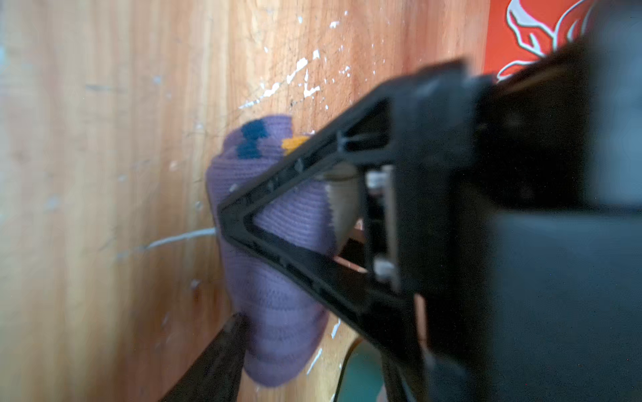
**How far from point x=169, y=373 is point x=220, y=279? Answer in mm.**
40

**How far away from the viewer does point x=169, y=373 sit? Answer in mm.**
98

**what depth is point x=264, y=350 at
Answer in mm.**
90

**50 mm: is point x=204, y=67 farther than that from the camera?**
yes

**How long would a straight line from point x=264, y=350 to point x=193, y=156 be? Answer in mm.**
82

**Point x=220, y=279 or point x=287, y=110, which one's closer?**
point x=220, y=279

